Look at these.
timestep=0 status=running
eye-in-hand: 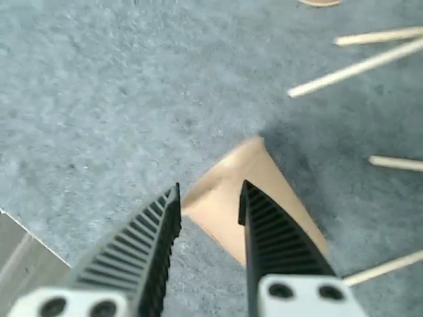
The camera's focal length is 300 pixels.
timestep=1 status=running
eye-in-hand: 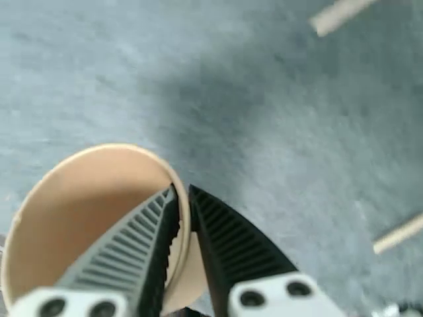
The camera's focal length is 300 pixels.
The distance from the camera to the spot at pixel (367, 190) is 21 centimeters.
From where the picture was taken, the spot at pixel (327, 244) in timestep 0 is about 22 centimeters away.
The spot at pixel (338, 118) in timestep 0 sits 21 centimeters from the camera.
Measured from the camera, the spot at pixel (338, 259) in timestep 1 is 23 centimeters away.
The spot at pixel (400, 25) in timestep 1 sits 17 centimeters from the camera.
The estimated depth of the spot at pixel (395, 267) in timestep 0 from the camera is 22 centimeters.
